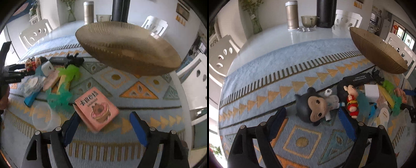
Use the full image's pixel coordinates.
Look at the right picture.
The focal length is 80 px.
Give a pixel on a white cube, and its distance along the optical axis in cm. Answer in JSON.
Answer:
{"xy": [371, 94], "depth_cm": 10.2}

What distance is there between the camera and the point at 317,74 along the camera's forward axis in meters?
0.160

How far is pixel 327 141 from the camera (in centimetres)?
9.1

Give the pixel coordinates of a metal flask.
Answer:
(292, 15)

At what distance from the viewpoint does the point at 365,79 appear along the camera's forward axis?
0.142 metres

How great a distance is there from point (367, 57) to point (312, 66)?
6.32 inches

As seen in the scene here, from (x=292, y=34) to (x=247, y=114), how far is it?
371 mm

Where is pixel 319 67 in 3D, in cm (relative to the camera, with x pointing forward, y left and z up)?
(17.3, -1.7, 4.2)

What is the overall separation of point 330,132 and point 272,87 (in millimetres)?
131

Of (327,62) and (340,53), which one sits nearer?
(327,62)

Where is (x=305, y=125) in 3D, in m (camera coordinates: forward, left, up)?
(0.106, 0.009, -0.056)

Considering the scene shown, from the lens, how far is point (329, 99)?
0.105 m

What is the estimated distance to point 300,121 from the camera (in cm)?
10.9

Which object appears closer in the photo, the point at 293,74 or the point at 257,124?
the point at 257,124

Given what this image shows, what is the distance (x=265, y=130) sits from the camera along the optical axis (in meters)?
0.060

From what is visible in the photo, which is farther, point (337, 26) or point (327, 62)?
point (337, 26)

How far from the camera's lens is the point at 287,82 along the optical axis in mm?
149

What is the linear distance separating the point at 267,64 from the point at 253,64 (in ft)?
0.193

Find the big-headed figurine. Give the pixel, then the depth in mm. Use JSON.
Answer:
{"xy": [312, 107], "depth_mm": 85}

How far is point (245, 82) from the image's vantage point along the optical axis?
0.150m
